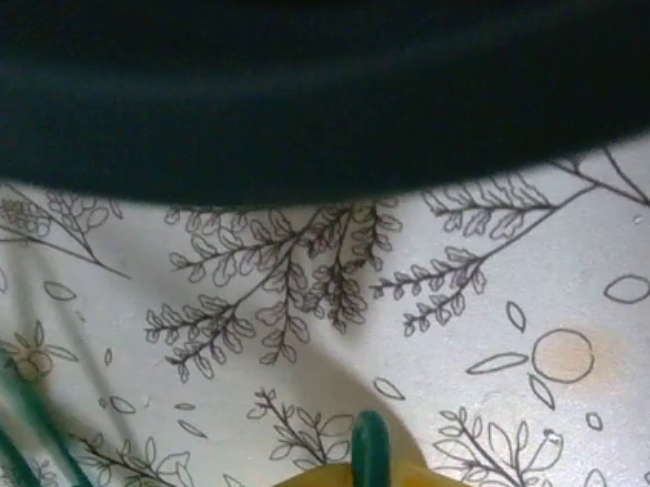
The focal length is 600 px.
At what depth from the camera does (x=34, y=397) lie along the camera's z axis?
116 millimetres

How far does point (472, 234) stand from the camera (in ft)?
0.289

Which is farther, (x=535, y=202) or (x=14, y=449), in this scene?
(x=14, y=449)

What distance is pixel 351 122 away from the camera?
90mm

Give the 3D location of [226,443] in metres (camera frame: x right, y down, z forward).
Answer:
(-0.018, 0.036, 0.107)

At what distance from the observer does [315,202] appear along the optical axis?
0.305ft

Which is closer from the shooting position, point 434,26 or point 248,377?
point 434,26

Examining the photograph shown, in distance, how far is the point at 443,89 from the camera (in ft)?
0.279

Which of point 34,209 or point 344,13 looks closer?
point 344,13

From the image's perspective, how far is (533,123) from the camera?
0.083 metres

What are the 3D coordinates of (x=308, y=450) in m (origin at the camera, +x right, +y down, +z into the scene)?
(-0.003, 0.036, 0.103)

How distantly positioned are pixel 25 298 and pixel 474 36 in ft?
0.293

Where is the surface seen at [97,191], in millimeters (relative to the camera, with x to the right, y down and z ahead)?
(-38, -9, 103)

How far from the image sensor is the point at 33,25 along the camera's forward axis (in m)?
0.100

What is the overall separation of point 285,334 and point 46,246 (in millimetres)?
45

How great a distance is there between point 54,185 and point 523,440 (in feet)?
0.290

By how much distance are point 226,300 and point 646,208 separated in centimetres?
6.6

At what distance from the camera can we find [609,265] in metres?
0.084

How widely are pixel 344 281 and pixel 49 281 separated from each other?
0.054m

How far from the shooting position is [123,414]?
11.1cm
